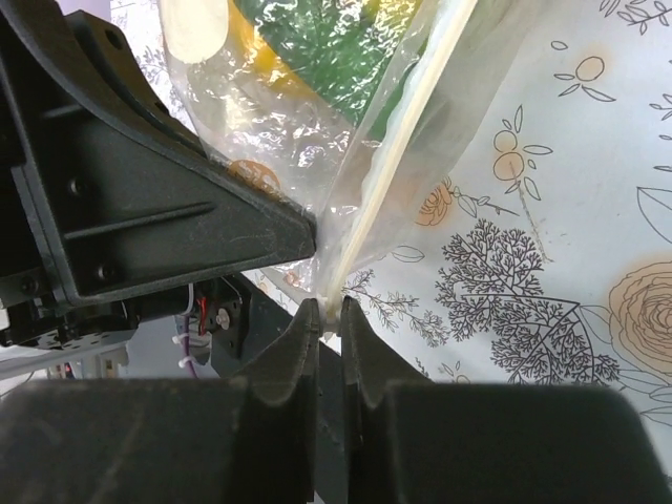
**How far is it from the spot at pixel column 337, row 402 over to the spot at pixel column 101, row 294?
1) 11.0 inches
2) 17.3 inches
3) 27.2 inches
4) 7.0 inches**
4) 7.0 inches

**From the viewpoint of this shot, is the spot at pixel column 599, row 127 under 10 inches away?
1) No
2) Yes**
2) Yes

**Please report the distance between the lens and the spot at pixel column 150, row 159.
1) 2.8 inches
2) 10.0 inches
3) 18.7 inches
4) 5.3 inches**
4) 5.3 inches

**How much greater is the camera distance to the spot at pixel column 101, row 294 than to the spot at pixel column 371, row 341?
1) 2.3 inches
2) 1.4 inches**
2) 1.4 inches

